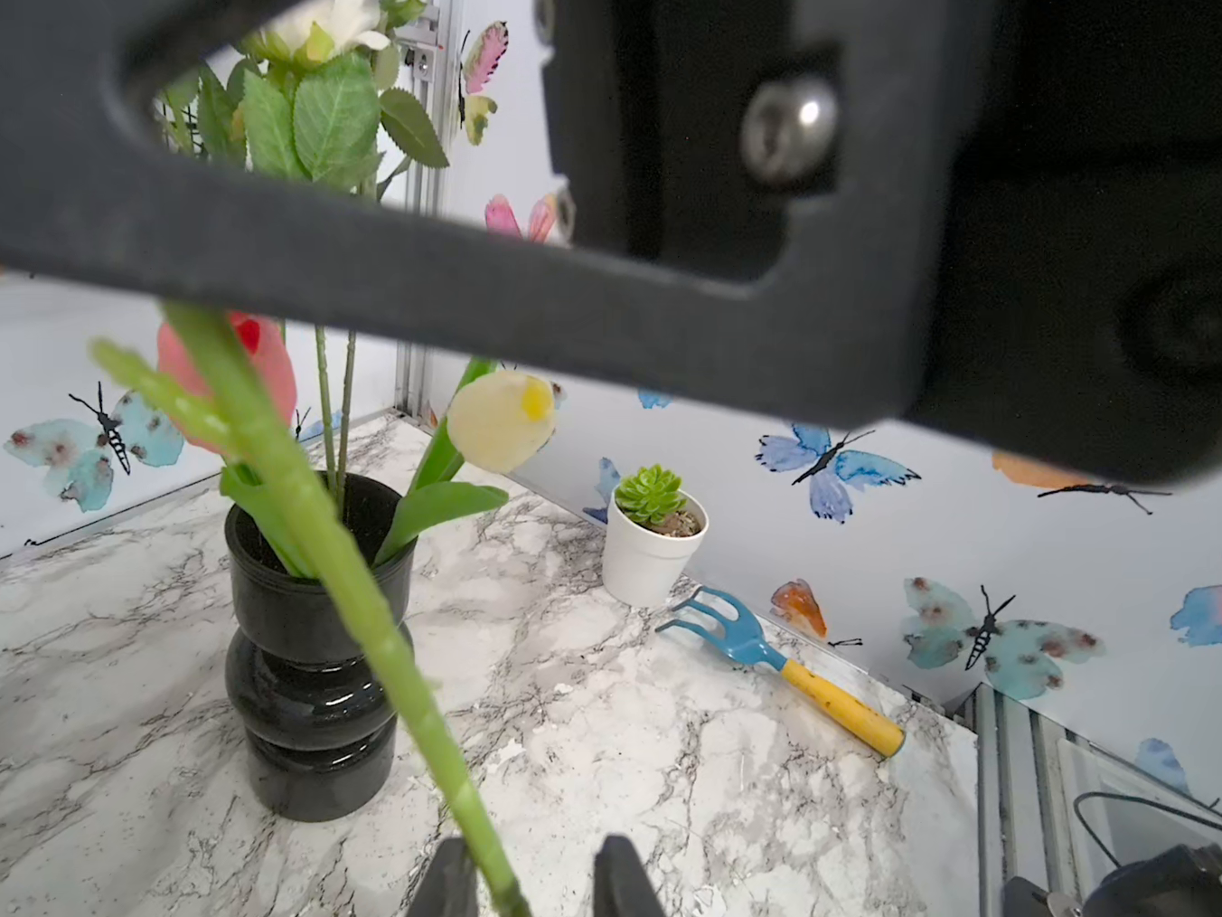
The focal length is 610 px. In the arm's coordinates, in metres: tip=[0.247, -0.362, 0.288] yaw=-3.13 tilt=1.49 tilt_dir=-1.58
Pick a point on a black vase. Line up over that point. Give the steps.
Black vase: pixel (302, 687)
Going straight down, the gripper lands: below the image
Offset right in the image ≈ -0.087 m
Offset up in the image ≈ 0.171 m
Image right, in the arm's axes = (cos(yaw), sin(yaw)) = (cos(-3.13), sin(-3.13)) = (-1.000, -0.012)
Image up, in the arm's axes = (-sin(yaw), cos(yaw)) = (0.012, -1.000)
Move = offset right × image right + offset up × image up = -0.087 × (-1.000, -0.012) + 0.171 × (0.012, -1.000) = (0.089, -0.170) m
Goal = tip + move = (0.247, -0.362) + (0.089, -0.170) = (0.336, -0.532) m
Length of the move = √(0.089² + (-0.170)²) = 0.192 m
Already lined up (within 0.02 m)? 0.192 ≥ 0.02, so no
